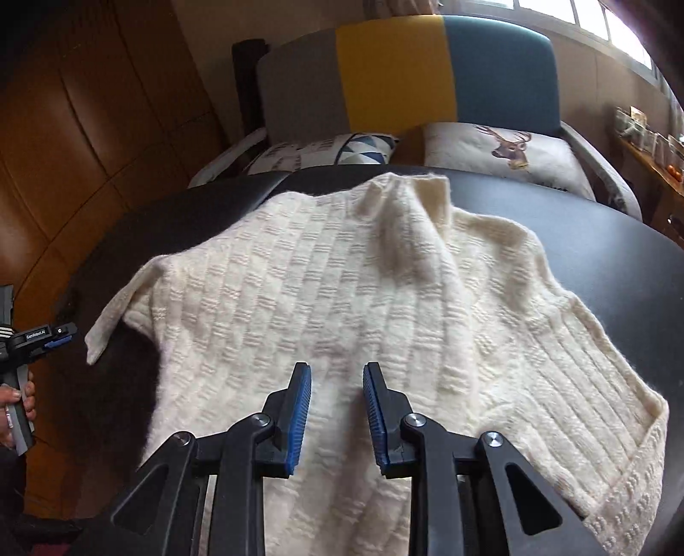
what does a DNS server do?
It translates domain names into IP addresses.
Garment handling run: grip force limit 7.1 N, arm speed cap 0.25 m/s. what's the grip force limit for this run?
7.1 N
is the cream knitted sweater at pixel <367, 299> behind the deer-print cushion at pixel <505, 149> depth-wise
no
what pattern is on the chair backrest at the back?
It has wide vertical color blocks in grey, yellow and blue.
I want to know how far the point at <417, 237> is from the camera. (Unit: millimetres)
Roughly 176 mm.
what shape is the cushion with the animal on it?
roughly rectangular
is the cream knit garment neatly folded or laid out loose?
It's laid out loose, not neatly folded.
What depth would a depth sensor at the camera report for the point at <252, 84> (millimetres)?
Maybe 781 mm.
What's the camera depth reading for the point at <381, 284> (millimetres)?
About 173 mm.
